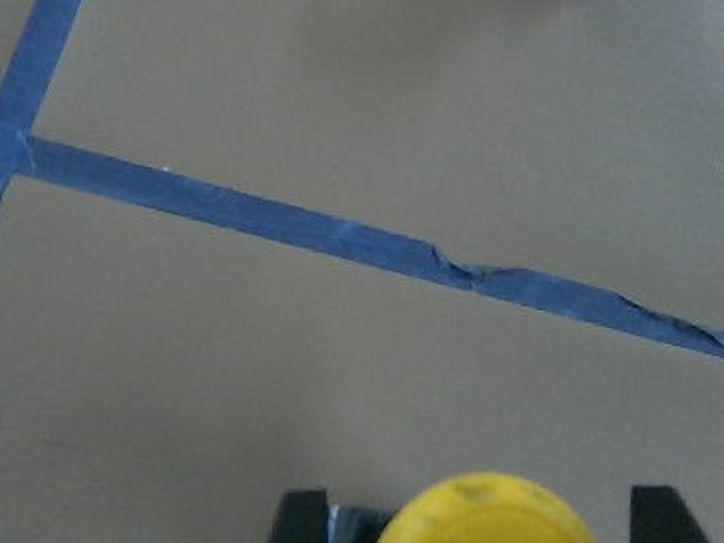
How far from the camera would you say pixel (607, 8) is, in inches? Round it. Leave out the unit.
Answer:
10
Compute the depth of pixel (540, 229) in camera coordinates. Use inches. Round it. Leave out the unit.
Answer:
9
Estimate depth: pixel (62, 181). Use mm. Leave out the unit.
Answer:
215
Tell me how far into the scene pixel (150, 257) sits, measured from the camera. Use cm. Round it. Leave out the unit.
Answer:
21
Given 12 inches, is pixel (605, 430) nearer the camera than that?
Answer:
Yes
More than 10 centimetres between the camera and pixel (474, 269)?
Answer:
Yes
